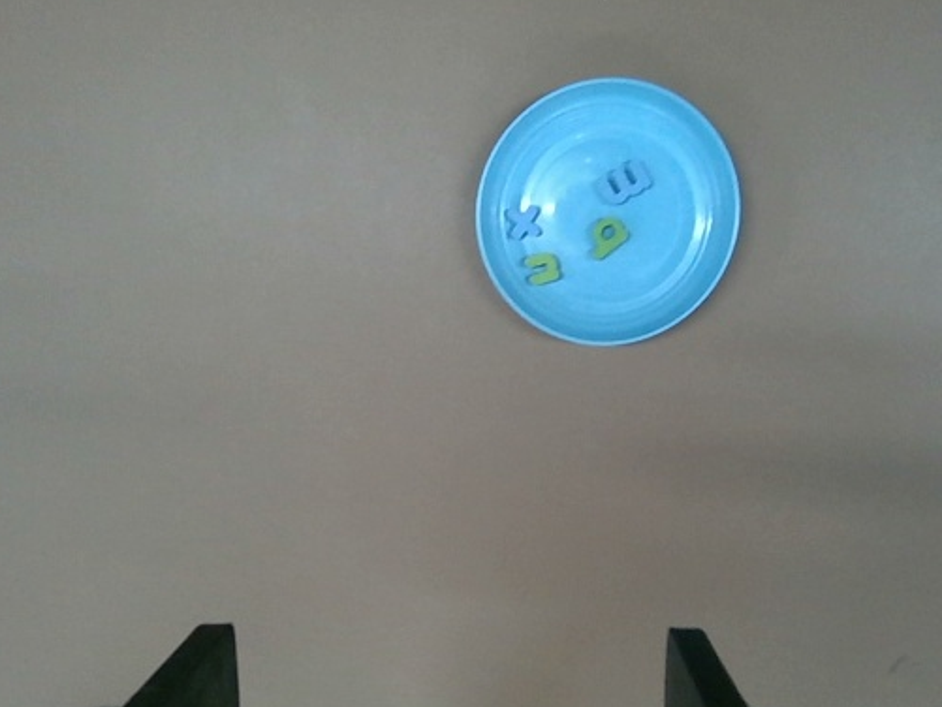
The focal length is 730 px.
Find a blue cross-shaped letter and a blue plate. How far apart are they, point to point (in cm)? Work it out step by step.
Blue cross-shaped letter: at (521, 220), depth ~ 57.8 cm
Blue plate: at (610, 196), depth ~ 56.7 cm
Difference across the image ~ 7.0 cm
Depth difference = 57.8 - 56.7 = 1.1 cm
Distance = sqrt(difference across the image**2 + depth difference**2) = sqrt(7.0**2 + 1.1**2) = 7.1 cm
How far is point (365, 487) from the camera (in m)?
0.646
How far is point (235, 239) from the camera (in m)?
0.616
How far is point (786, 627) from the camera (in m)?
0.627
